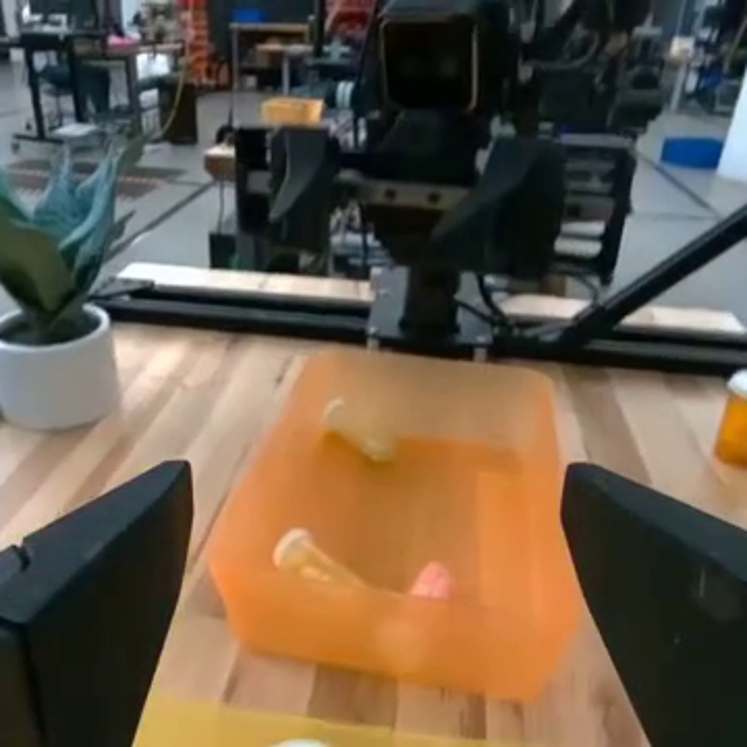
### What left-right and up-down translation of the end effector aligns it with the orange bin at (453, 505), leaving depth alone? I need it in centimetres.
7.9 centimeters right, 20.1 centimeters down

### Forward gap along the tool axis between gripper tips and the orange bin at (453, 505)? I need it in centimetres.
33.7 centimeters

